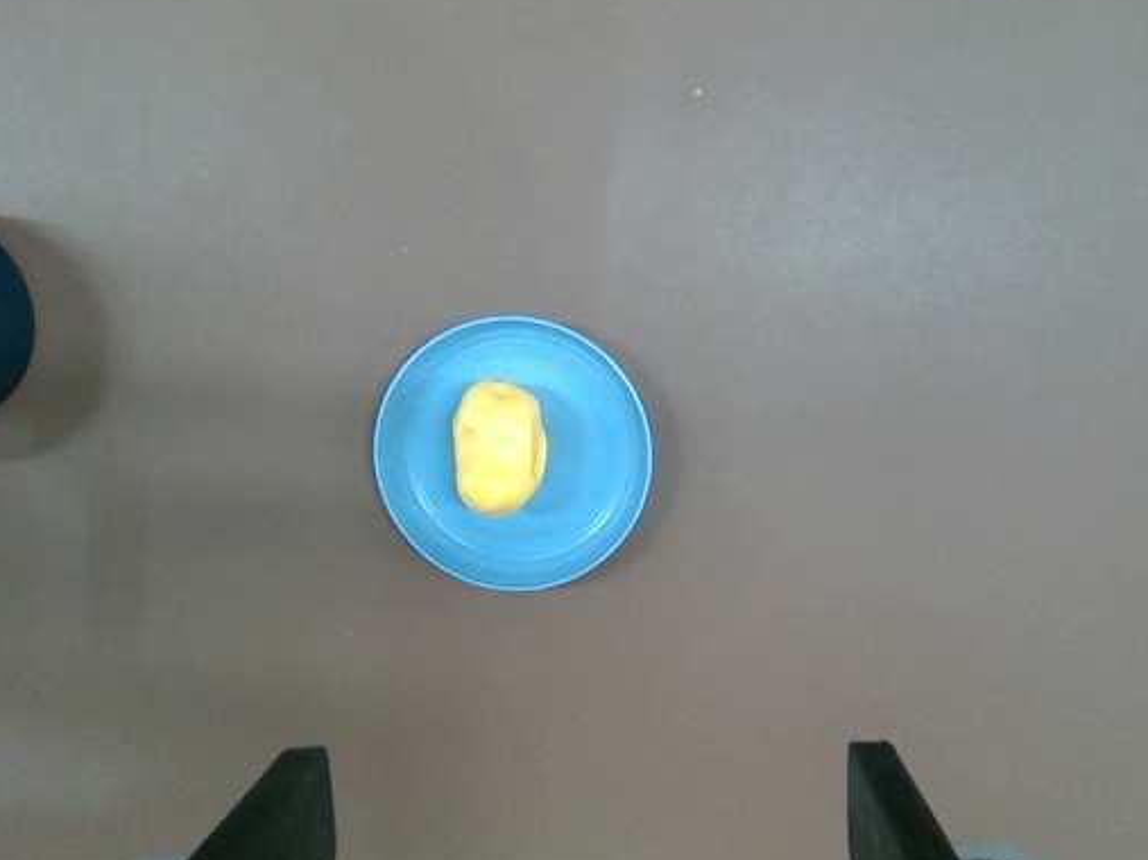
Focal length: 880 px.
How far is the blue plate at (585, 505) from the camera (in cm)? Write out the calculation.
Physical size: about 19.9 cm
Opposite edges: (374, 453), (650, 453)
Size in the image = 650 - 374 = 276 px
Distance from the camera = focal length * physical size / size in the image = 880 * 19.9 / 276 = 63.4 cm
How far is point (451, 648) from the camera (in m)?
0.677
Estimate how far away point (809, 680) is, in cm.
67.4
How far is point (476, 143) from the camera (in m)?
0.613
